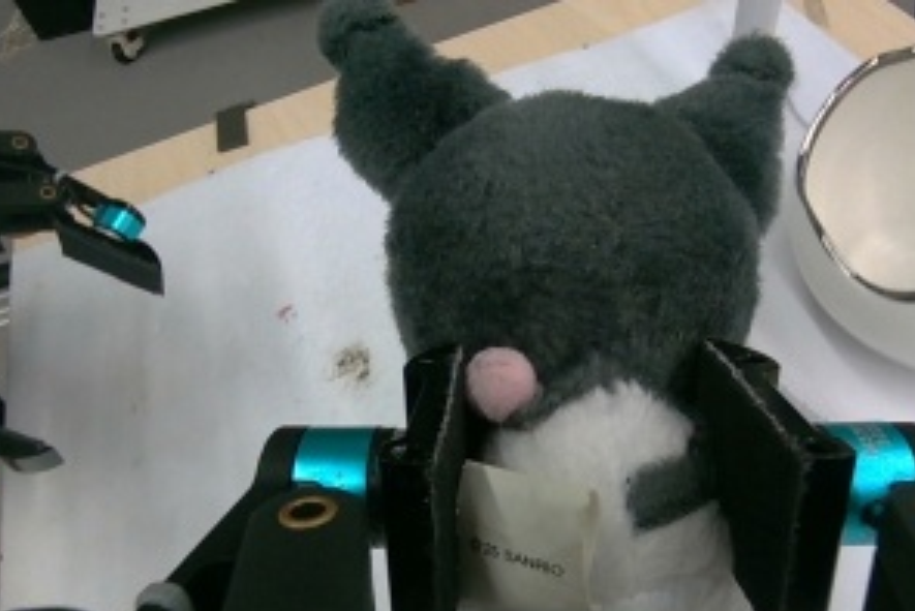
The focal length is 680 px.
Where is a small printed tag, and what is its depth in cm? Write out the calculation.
Pixel: (525, 525)
Opposite edges: (461, 535), (595, 540)
Apparent size = sqrt((595 - 461)**2 + (540 - 535)**2) = 134 px
Real size ~ 1.7 cm
Distance from the camera = focal length * real size / apparent size = 680 * 1.7 / 134 = 8.6 cm
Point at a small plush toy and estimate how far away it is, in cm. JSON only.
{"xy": [581, 203], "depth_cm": 9.6}
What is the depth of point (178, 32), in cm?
175.4
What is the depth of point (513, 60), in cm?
46.1
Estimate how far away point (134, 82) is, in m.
1.653
